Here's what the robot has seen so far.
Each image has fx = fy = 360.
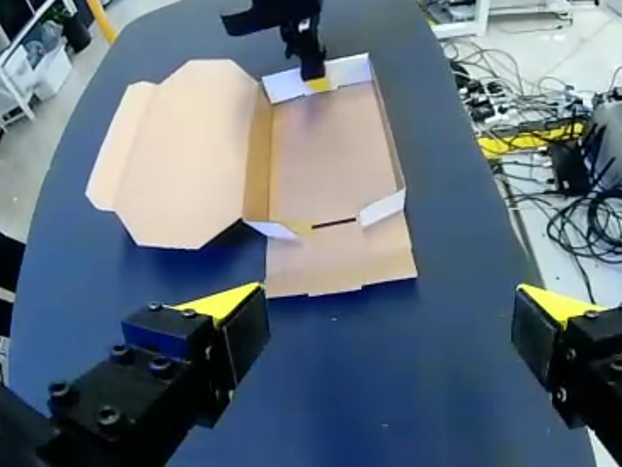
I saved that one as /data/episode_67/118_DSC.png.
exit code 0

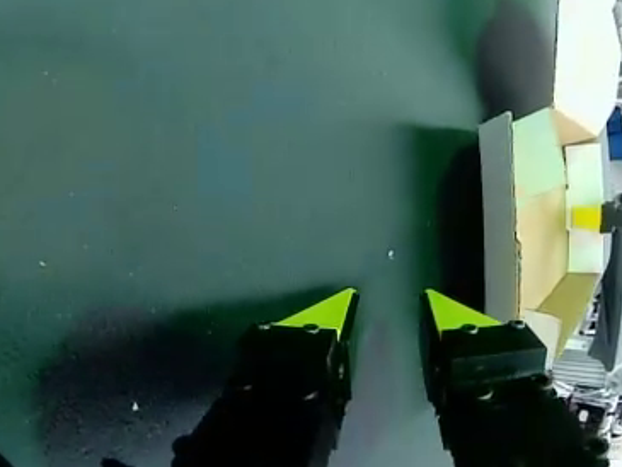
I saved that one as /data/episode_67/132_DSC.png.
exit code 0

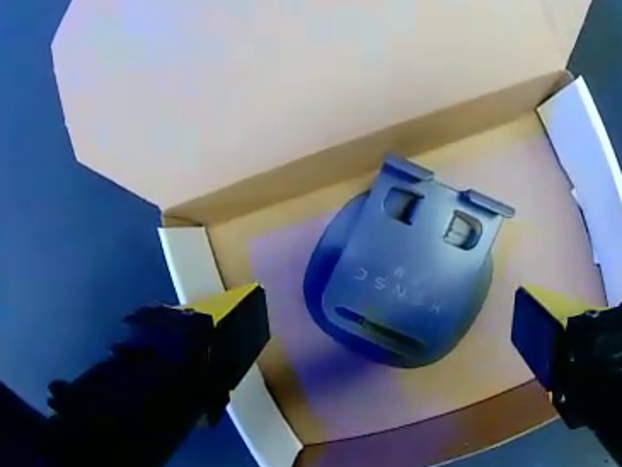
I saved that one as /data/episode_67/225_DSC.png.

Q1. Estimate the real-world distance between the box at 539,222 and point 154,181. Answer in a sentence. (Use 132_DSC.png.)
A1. The distance from the box at 539,222 to point 154,181 is 26 centimeters.

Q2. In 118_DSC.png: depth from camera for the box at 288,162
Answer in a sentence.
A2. The box at 288,162 appears at a camera distance of 39 centimeters.

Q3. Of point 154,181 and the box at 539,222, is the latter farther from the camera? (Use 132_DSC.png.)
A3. Yes

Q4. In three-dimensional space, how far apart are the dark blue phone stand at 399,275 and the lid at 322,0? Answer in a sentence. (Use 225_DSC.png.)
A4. The distance separating the dark blue phone stand at 399,275 and the lid at 322,0 is roughly 11 centimeters.

